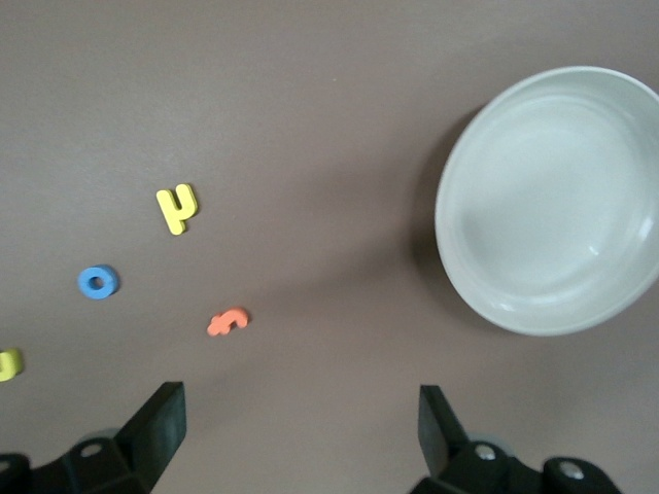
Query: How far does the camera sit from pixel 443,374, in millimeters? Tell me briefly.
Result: Pixel 443,374 sits 345 millimeters from the camera.
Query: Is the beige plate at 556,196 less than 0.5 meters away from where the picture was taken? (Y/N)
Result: Y
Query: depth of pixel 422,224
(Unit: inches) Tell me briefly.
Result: The camera sees pixel 422,224 at a depth of 12.3 inches.
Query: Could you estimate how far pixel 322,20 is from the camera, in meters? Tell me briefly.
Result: The estimated depth of pixel 322,20 from the camera is 0.273 meters.
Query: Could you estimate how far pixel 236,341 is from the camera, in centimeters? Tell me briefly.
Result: Relative to the camera, pixel 236,341 sits at a depth of 32.2 centimeters.
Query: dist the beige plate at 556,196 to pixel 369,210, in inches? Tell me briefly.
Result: Pixel 369,210 lies at a distance from the beige plate at 556,196 of about 5.9 inches.
